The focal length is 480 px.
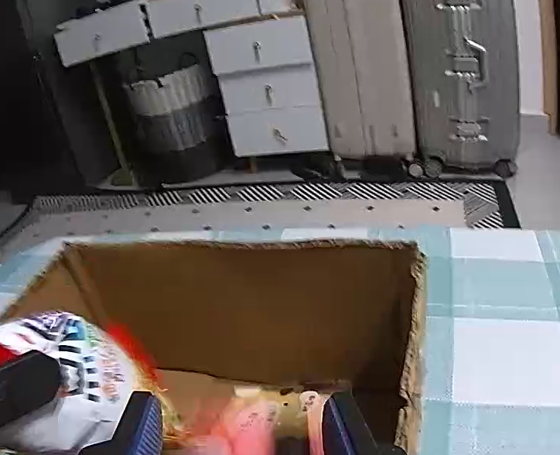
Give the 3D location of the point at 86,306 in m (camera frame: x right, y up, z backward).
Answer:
(-0.105, -0.041, -0.240)

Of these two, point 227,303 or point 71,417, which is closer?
point 71,417

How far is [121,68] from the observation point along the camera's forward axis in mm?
1716

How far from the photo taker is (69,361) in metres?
0.141

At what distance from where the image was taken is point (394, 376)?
0.687ft

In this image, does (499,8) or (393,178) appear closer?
(499,8)

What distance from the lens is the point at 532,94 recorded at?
1660 mm

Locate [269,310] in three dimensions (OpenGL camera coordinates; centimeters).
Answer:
(-0.5, -3.7, -21.0)

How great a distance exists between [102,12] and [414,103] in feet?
3.548

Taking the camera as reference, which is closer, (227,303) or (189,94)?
(227,303)

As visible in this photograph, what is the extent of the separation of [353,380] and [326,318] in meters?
0.041

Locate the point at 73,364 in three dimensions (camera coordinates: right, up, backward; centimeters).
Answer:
(-6.8, -4.4, -14.2)

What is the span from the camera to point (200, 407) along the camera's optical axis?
0.231 meters

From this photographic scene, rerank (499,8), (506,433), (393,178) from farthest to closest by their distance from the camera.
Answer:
(393,178) → (499,8) → (506,433)

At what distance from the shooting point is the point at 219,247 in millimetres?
199

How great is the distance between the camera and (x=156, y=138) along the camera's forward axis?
1681 mm

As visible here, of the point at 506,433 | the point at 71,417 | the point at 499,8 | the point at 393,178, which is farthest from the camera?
the point at 393,178

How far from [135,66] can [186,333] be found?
1704 mm

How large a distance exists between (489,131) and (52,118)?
1.558 metres

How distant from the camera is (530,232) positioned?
0.342 m

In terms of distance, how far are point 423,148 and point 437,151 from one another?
4.5cm

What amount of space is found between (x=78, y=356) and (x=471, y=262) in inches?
10.65

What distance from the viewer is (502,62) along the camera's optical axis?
3.964ft
